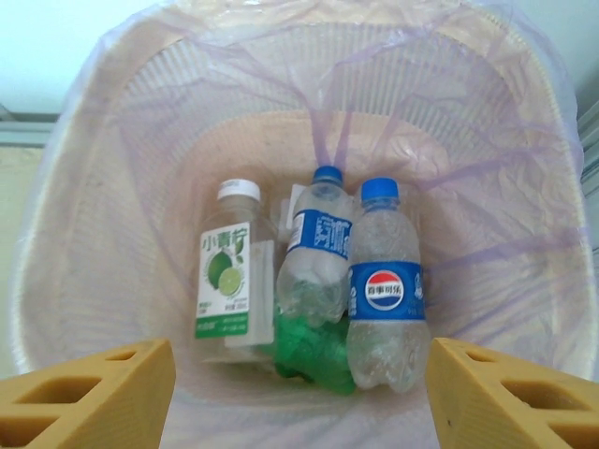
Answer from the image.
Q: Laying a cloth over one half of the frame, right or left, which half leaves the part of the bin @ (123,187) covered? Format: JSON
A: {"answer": "left"}
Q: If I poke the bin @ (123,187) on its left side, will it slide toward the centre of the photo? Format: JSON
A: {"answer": "yes"}
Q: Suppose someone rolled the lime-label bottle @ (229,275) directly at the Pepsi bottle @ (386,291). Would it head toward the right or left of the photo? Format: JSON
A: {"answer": "right"}
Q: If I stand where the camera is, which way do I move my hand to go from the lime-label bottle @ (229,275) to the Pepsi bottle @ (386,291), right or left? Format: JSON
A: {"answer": "right"}
